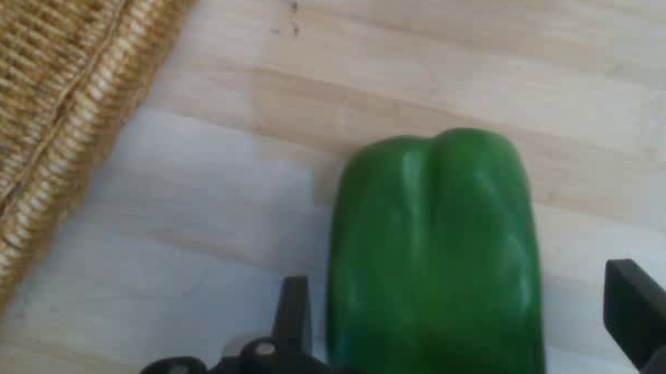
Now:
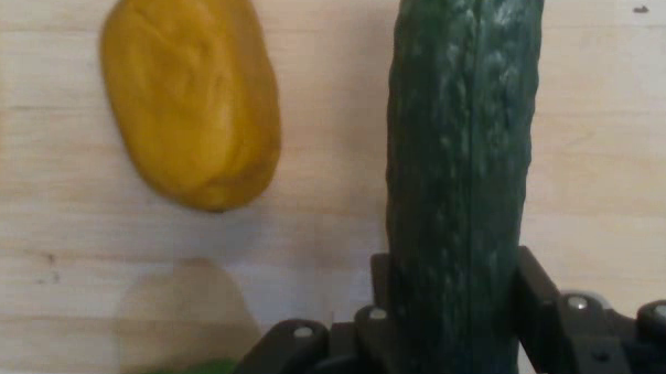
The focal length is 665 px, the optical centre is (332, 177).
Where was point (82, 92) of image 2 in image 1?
out of view
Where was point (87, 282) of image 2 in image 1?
[329, 43]
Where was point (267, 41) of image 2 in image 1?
out of view
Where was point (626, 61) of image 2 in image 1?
out of view
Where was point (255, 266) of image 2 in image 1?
[528, 59]
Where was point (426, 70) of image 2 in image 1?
out of view
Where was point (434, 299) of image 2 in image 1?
out of view
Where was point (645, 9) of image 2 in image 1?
out of view
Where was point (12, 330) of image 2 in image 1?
[231, 80]
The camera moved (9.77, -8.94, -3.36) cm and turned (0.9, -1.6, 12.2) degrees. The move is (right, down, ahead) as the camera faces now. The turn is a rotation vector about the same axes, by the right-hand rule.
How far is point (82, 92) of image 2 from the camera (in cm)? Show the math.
In image 1: out of view, so can't triangulate
Depth by eye ≈ 27.4 cm
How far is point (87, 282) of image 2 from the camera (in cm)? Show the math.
In image 1: (329, 43)
Lens distortion: small
With the camera's turn undone = (329, 43) rotated by (-0.9, 1.6, -12.2) degrees = (320, 55)
Disparity in x = 320 − 87 = 233 px
Pixels from centre = 320 − 332 = -12 px
Depth = (focal length × move right − pixels from centre × move ahead) ÷ disparity = (665 × 9.77 − (-12) × (-3.36)) ÷ 233 = (6497.05 − 40.32) ÷ 233 = 6456.73 ÷ 233 = 27.7 cm
